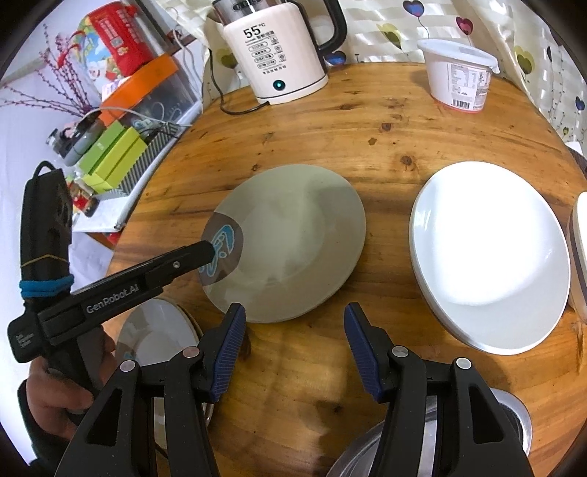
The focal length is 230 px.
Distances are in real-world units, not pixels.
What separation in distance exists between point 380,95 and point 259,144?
0.648ft

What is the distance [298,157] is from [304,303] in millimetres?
170

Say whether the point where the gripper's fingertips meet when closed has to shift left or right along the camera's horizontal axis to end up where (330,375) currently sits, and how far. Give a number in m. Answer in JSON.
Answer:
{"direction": "right", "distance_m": 0.024}

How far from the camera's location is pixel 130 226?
0.33 metres

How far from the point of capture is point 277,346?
6.12 inches

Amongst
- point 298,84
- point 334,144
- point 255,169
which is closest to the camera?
point 334,144

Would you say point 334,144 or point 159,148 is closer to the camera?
point 334,144

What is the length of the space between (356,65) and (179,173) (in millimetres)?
418

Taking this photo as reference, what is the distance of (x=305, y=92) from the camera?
1.034 feet

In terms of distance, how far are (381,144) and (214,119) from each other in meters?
0.37

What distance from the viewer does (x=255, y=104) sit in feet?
1.22

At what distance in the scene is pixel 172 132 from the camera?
18.41 inches

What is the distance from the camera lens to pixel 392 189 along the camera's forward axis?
7.17 inches

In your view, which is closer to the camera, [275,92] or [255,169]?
[255,169]

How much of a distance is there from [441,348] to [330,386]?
0.258ft

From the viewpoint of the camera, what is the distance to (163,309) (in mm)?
175

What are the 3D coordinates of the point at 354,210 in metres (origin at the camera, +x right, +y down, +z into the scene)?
(0.046, -0.029, 0.163)

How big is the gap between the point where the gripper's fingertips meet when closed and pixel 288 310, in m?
0.02

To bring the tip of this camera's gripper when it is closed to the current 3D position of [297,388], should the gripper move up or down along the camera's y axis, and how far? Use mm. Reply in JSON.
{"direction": "down", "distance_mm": 61}

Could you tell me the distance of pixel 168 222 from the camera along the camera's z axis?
278 millimetres

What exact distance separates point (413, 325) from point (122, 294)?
17.7cm

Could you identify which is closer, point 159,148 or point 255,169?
point 255,169

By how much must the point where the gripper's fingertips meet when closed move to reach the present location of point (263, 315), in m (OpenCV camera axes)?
(-0.021, 0.009, 0.021)

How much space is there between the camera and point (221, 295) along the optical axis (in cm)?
17.0

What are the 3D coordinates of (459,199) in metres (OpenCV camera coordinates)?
(0.093, -0.028, 0.099)

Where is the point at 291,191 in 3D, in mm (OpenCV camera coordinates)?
(-1, -52, 202)

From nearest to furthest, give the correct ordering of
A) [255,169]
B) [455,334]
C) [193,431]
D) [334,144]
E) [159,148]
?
[193,431]
[455,334]
[334,144]
[255,169]
[159,148]
